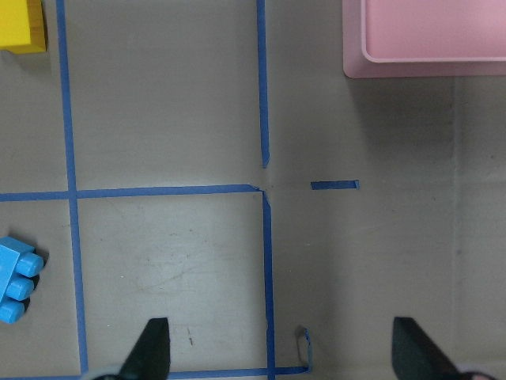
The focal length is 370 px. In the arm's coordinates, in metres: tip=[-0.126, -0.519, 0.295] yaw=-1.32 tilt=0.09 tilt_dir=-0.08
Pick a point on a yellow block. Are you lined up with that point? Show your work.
Yellow block: pixel (20, 26)
Spot straight below the gripper: (260, 231)
Gap right in the image: about -0.265 m
Gap up in the image: about 0.240 m
Image right, in the arm's axes = (cos(yaw), sin(yaw)) = (cos(-1.32), sin(-1.32)) = (0.248, -0.969)
Image up, in the arm's axes = (-sin(yaw), cos(yaw)) = (0.969, 0.248)
Move = gap right * image right + gap up * image up = -0.265 * (0.248, -0.969) + 0.240 * (0.969, 0.248) = (0.167, 0.316) m
New position = tip + move = (-0.126, -0.519) + (0.167, 0.316) = (0.041, -0.203) m
Distance to move = sqrt(0.167^2 + 0.316^2) = 0.357 m
Lined up (within 0.02 m)? 0.357 >= 0.02, so no
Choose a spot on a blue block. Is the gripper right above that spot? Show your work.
Blue block: pixel (16, 279)
Spot straight below the gripper: (260, 231)
Gap right in the image: about -0.293 m
Gap up in the image: about -0.049 m
Image right, in the arm's axes = (cos(yaw), sin(yaw)) = (cos(-1.32), sin(-1.32)) = (0.248, -0.969)
Image up, in the arm's axes = (-sin(yaw), cos(yaw)) = (0.969, 0.248)
Move = gap right * image right + gap up * image up = -0.293 * (0.248, -0.969) + (-0.049) * (0.969, 0.248) = (-0.120, 0.272) m
New position = tip + move = (-0.126, -0.519) + (-0.120, 0.272) = (-0.246, -0.247) m
Distance to move = sqrt((-0.120)^2 + 0.272^2) = 0.297 m
Lined up (within 0.02 m)? 0.297 >= 0.02, so no
